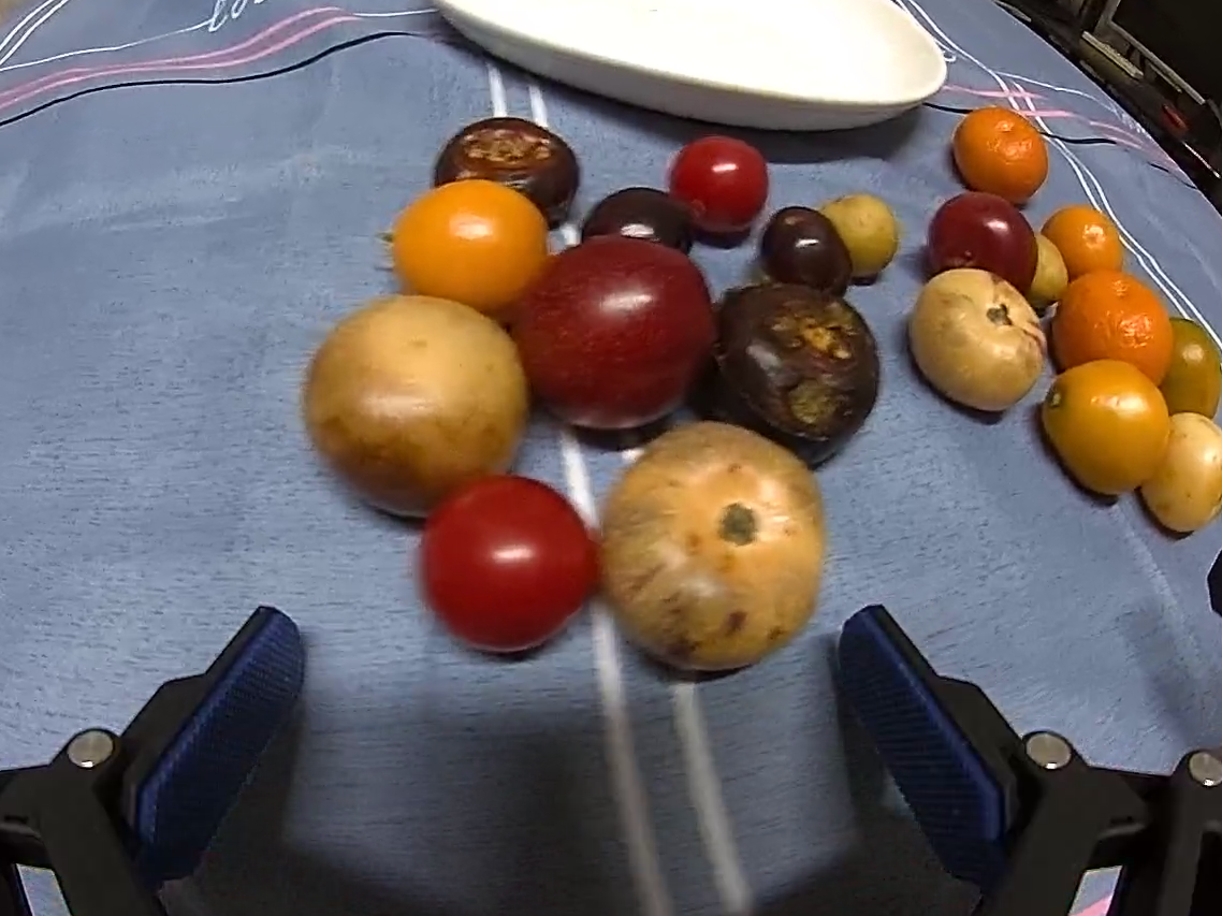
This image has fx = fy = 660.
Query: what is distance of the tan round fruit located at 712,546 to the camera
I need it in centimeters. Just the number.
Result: 10.4
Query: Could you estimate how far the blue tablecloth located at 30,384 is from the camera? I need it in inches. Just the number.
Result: 5.4
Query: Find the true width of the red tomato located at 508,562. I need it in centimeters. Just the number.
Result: 2.9
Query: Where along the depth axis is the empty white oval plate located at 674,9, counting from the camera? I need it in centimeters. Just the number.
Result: 28.7
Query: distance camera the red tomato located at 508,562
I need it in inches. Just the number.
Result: 4.0
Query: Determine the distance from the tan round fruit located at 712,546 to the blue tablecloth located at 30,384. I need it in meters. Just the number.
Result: 0.176
